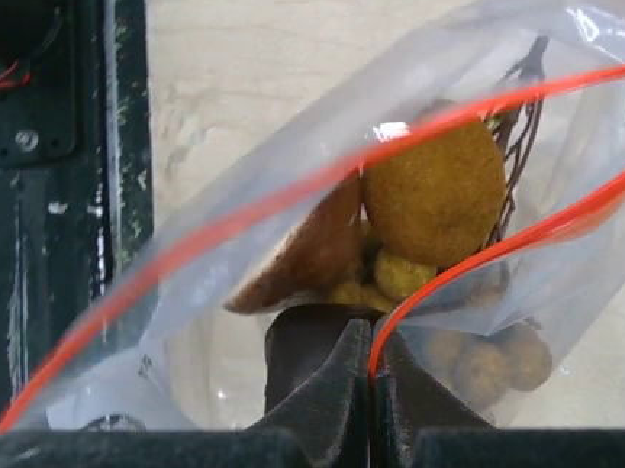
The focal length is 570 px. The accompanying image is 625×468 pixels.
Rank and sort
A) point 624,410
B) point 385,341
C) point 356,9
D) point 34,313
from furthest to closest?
1. point 34,313
2. point 356,9
3. point 624,410
4. point 385,341

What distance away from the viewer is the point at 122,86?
16.12 inches

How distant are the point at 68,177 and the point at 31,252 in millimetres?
56

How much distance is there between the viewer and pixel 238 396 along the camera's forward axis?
340 mm

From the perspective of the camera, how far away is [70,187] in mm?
400

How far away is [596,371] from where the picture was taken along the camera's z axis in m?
0.278

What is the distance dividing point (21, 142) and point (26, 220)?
5.3cm

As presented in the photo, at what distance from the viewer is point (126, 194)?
0.393m

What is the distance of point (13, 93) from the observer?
41.7cm

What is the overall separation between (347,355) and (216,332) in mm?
251

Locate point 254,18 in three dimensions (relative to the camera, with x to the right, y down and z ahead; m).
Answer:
(-0.036, -0.139, 0.382)

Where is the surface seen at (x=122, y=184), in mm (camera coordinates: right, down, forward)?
(-125, -32, 396)

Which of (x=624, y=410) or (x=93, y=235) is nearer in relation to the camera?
(x=624, y=410)

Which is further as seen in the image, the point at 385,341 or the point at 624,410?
the point at 624,410

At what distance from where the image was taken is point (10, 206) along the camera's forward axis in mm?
408

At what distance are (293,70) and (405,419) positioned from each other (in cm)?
31.7

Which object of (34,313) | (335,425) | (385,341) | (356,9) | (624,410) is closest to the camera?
(335,425)

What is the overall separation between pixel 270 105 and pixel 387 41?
0.082m

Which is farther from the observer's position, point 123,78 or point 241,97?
point 123,78

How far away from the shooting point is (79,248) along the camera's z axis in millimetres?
390

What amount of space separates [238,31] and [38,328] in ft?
0.764

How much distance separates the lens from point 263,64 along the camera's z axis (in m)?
0.374

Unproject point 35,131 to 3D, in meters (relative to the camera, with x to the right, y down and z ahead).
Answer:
(-0.184, -0.068, 0.406)
